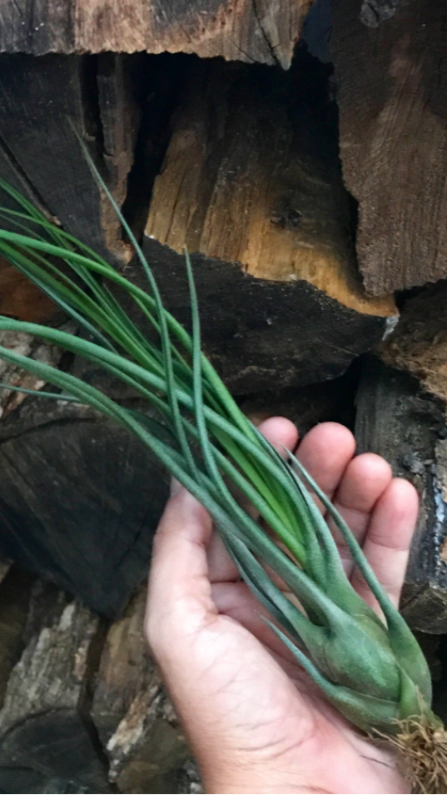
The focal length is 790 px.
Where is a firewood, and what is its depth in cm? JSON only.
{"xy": [262, 228], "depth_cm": 45.4}
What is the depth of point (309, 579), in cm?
39.6
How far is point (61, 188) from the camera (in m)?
0.427
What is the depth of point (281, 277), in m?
0.436
